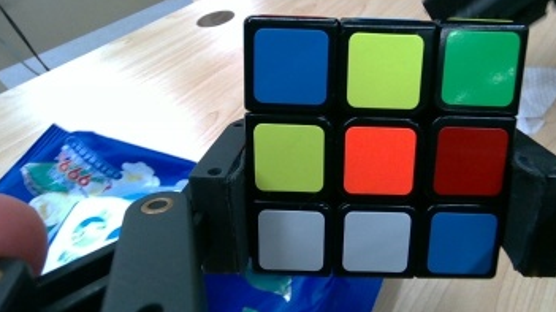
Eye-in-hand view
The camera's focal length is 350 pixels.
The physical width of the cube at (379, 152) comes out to 62 millimetres.
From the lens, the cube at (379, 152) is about 80 millimetres away.
